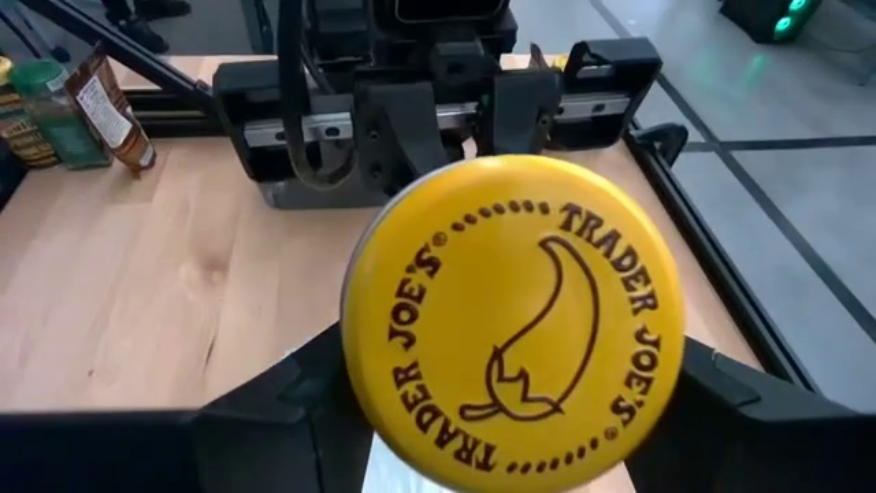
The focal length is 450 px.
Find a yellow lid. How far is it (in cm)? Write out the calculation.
Position in the image: (512, 307)
Edge pixels: (342, 323), (682, 323)
Size in the image = 682 − 342 = 340 px
Real size ≈ 5.2 cm
Distance = focal length × real size ÷ size in the image = 450 × 5.2 ÷ 340 = 6.9 cm
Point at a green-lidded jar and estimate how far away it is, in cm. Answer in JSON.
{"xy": [37, 76], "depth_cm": 42.5}
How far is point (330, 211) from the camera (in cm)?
48.2
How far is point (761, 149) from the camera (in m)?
2.044
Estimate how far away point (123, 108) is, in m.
0.465
